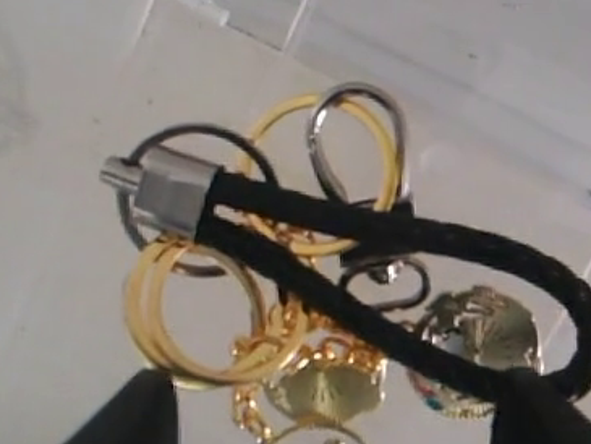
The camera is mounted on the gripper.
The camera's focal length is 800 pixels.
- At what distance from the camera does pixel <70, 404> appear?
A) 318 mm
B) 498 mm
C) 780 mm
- A
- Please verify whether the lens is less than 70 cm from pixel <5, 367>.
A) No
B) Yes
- B
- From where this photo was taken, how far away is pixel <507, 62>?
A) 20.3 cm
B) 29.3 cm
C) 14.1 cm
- B
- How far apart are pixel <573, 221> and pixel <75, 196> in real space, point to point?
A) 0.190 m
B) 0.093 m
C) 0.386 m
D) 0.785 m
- A
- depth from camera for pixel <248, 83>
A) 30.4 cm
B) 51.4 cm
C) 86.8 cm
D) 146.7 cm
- A
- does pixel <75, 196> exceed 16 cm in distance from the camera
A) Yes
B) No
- A
